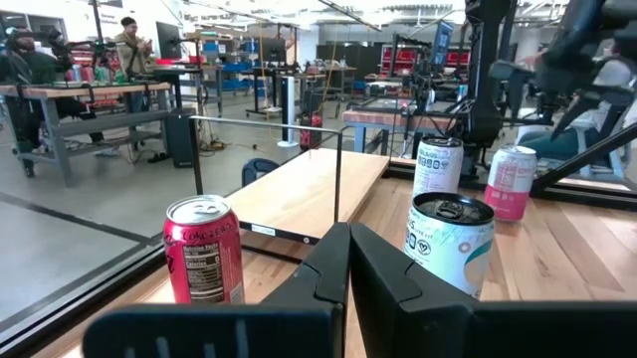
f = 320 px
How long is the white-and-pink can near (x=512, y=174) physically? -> 129 mm
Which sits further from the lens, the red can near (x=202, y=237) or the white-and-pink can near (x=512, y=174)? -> The white-and-pink can
